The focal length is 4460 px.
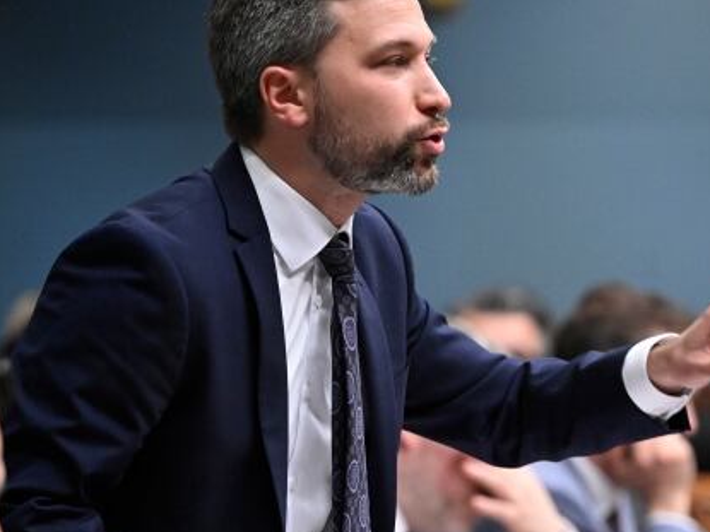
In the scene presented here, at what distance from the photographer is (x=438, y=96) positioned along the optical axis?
5092mm

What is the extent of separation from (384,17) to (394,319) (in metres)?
0.45

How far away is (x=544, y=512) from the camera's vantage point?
7.51m

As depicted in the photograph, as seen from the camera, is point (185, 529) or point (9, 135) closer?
point (185, 529)

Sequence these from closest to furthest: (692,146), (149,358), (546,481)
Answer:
1. (149,358)
2. (546,481)
3. (692,146)

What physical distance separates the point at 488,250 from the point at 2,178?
2182 millimetres

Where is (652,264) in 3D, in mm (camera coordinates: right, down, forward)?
(1260, -7, 18851)

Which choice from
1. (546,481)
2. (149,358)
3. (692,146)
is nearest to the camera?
(149,358)

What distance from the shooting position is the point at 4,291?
19.5 m

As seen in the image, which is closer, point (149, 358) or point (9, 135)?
point (149, 358)

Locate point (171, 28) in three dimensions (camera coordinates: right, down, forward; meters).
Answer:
(-0.79, -1.03, 19.26)

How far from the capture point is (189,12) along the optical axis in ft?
63.0

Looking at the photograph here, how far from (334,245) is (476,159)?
549 inches

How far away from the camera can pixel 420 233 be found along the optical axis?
62.7ft

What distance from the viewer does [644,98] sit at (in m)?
18.8

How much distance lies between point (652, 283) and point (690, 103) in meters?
0.78

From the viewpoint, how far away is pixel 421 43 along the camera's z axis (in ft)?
16.6

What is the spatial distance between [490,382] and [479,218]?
44.6 feet

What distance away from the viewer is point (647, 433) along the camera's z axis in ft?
17.2

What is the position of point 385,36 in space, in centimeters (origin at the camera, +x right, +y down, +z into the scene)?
(3, -26, 504)

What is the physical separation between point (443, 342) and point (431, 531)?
226 cm

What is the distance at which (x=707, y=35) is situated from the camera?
18.7 m

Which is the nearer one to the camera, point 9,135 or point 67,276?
point 67,276
